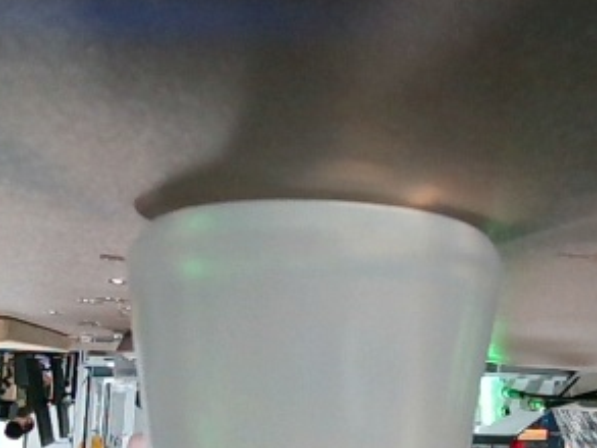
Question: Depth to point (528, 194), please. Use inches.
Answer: About 4.5 inches

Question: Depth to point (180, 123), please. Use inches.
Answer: About 3.7 inches

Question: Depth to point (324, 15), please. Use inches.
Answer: About 2.6 inches

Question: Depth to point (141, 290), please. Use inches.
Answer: About 5.4 inches

